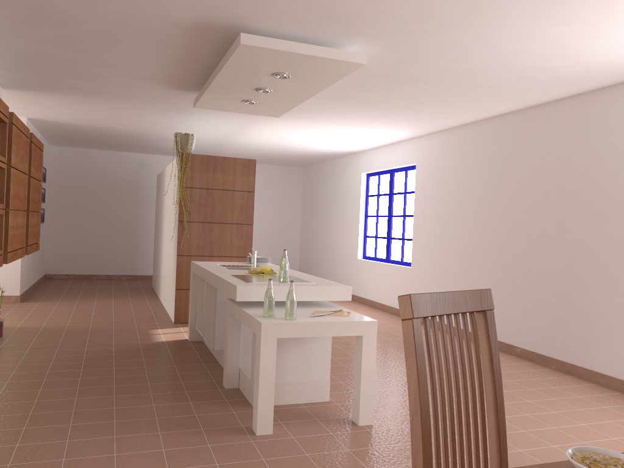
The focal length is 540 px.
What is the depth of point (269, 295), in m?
3.263
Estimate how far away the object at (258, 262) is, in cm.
558.5
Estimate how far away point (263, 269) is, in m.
4.410
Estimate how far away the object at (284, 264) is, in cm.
386.1
